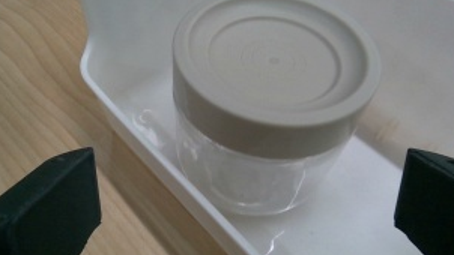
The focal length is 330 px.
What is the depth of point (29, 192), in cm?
6.5
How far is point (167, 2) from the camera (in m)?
0.196
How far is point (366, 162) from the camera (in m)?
0.201
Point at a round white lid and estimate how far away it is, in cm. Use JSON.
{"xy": [277, 57], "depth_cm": 12.9}
